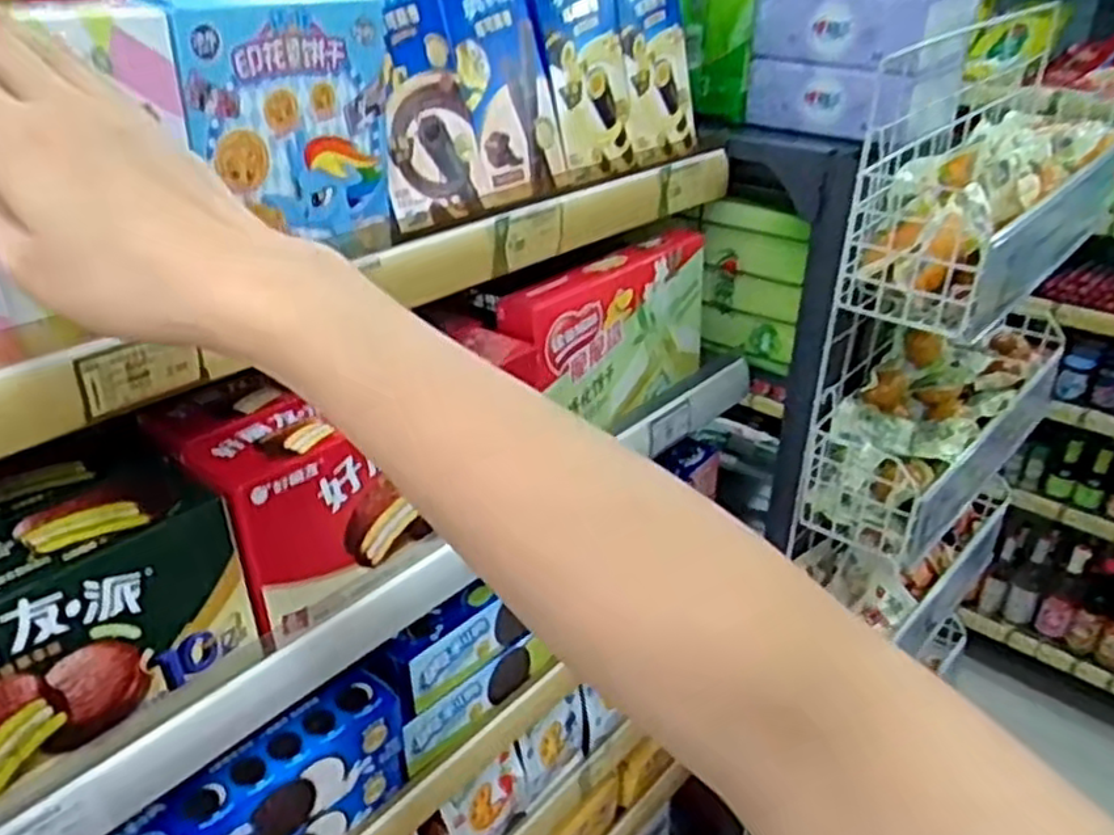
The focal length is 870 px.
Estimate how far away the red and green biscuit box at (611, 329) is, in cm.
70.9
